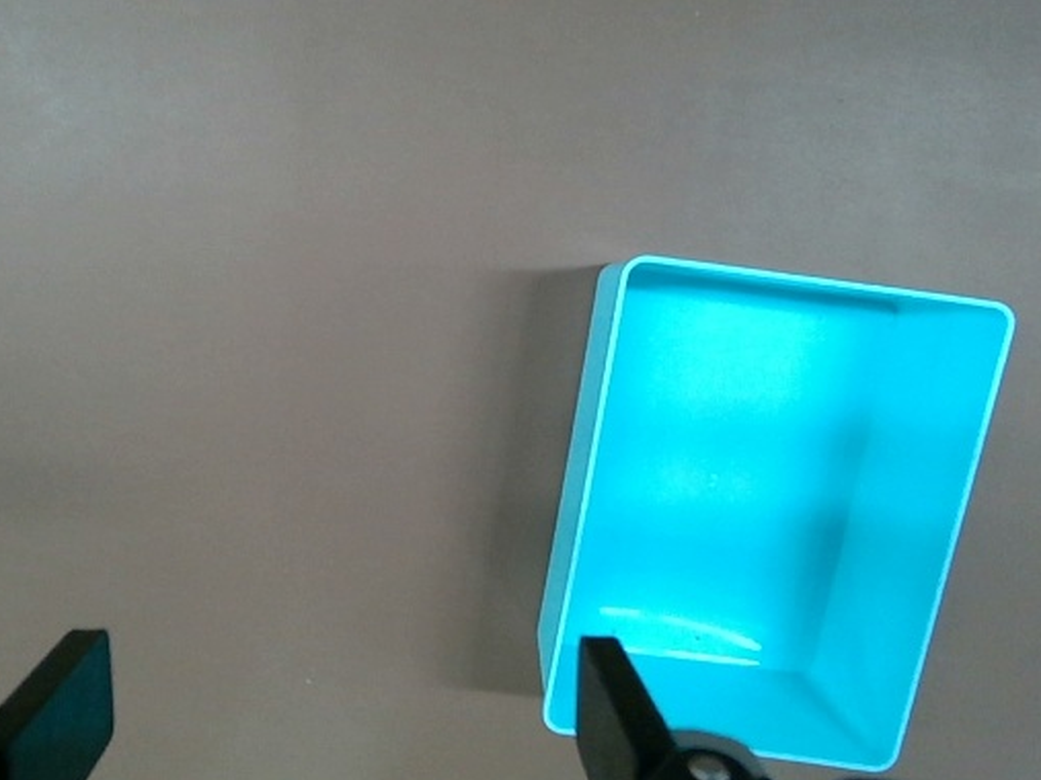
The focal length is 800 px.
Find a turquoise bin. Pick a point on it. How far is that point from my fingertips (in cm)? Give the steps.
Where the fingertips would meet: at (352, 651), depth ~ 16.4 cm
Turquoise bin: at (647, 360), depth ~ 58.3 cm
Ahead = object depth - fingertip depth = 58.3 - 16.4 = 41.9 cm
Right of the fingertips ~ 18.9 cm
Down from the fingertips ~ -6.1 cm
Total distance = sqrt(ahead**2 + right**2 + down**2) = sqrt(41.9**2 + 18.9**2 + (-6.1)**2) = 46.4 cm
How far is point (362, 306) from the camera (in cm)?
58.0
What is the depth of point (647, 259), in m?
0.48
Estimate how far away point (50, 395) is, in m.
0.59
